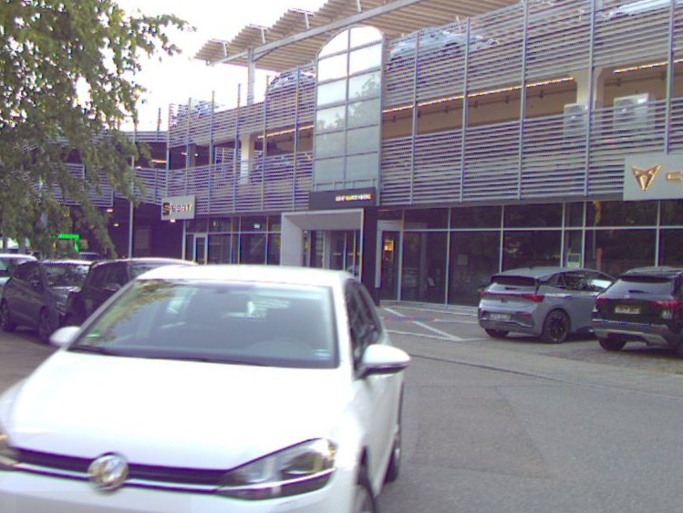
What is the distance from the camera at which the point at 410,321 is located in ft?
79.1

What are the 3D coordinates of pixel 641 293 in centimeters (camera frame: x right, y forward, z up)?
(527, 1802, -66)

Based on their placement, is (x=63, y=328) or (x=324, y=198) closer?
(x=63, y=328)

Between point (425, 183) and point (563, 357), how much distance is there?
44.3 feet

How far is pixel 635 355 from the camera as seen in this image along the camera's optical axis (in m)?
17.4

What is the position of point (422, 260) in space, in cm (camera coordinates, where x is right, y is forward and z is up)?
(263, 3224, -13)

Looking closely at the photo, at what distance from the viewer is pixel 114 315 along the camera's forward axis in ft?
16.5

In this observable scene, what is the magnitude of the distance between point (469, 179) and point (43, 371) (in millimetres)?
25071

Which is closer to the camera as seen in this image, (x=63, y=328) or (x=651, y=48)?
(x=63, y=328)

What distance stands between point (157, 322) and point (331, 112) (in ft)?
91.4

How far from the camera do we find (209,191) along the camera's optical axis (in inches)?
1581

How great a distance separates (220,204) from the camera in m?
39.2

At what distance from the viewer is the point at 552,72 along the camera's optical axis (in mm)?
27846

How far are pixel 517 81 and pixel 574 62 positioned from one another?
645cm

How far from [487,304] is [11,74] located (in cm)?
1138

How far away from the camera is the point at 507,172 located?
27.7 metres

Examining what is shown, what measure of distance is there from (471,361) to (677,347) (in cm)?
512

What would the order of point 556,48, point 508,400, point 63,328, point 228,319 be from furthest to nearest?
point 556,48 > point 508,400 > point 228,319 > point 63,328

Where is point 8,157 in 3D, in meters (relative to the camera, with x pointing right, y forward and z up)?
(-7.16, 18.71, 2.09)

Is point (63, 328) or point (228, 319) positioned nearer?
point (63, 328)

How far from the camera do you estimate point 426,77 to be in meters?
30.3

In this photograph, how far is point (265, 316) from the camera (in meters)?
6.67

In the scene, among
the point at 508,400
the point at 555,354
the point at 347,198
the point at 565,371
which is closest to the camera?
the point at 508,400
